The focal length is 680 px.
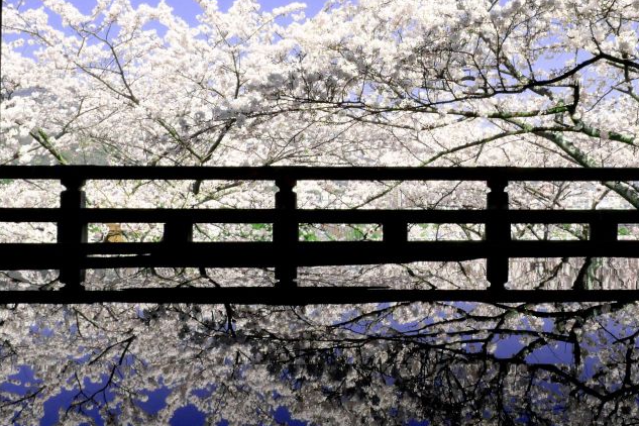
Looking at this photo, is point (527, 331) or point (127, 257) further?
point (127, 257)

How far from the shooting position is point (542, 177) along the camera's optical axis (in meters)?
4.55

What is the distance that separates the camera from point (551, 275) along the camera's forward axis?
16.5 ft

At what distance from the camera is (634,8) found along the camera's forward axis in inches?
267

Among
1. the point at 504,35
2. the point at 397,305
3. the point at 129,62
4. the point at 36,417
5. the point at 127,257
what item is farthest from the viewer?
the point at 129,62

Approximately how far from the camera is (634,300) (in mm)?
3861

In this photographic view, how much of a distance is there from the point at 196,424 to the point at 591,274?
3651 mm

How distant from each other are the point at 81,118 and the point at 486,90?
5.84 m

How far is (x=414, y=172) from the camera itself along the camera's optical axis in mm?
4812

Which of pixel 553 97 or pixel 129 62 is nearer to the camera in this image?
pixel 553 97

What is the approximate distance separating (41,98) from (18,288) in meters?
5.97

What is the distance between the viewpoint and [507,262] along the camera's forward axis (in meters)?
4.75

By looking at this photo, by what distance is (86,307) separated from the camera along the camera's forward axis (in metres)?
4.14

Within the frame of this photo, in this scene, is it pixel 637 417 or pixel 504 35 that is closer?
pixel 637 417

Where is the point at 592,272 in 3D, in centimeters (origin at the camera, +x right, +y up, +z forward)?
(212, -46, 514)

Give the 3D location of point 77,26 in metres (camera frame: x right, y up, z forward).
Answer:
(-3.28, 2.57, 9.73)

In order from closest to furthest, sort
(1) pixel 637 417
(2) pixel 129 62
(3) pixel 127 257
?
(1) pixel 637 417, (3) pixel 127 257, (2) pixel 129 62

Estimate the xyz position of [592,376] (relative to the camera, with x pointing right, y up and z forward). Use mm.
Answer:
(1021, -611, 2503)

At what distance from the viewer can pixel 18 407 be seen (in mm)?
2561

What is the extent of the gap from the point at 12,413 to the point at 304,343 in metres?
1.17

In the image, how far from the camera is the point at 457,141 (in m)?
8.40

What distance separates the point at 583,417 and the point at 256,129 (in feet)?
22.1

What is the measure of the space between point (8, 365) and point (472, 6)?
5531 millimetres
